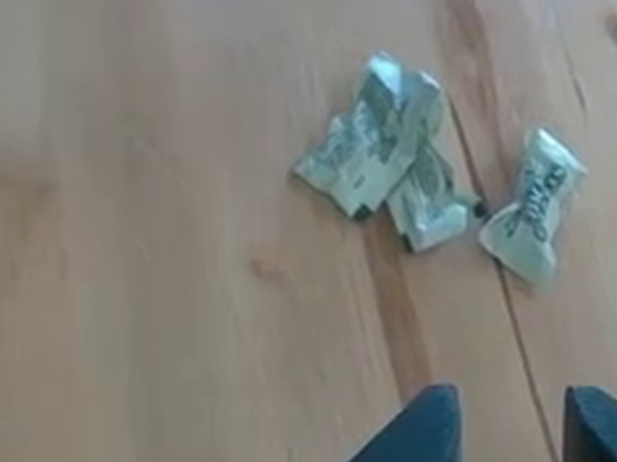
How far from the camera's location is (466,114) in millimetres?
304

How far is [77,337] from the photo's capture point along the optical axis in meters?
0.242

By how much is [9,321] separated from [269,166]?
0.088m

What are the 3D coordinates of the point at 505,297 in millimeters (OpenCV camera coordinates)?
(64, 22, 273)

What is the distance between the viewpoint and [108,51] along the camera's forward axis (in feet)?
0.936

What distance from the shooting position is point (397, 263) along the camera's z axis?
0.271 metres

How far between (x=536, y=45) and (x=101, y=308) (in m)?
0.189

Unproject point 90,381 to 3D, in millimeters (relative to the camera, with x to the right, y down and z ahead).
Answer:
(-57, 40, 237)

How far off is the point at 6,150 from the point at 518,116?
0.169m

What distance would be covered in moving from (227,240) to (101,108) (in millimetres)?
56

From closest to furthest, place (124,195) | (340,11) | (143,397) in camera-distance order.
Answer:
(143,397), (124,195), (340,11)

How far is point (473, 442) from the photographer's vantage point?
249mm

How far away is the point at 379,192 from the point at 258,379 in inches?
2.85

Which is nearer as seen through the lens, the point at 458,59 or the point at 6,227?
the point at 6,227

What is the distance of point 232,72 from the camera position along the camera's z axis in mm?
291

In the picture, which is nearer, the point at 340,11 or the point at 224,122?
the point at 224,122

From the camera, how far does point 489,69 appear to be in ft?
1.036

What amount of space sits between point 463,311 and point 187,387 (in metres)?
0.088

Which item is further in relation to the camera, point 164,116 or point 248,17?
point 248,17

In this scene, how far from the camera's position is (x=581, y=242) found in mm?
289

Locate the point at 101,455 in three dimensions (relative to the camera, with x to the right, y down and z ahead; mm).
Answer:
(-53, 58, 229)

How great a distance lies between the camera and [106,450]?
0.755ft

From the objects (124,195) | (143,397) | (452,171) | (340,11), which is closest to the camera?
(143,397)
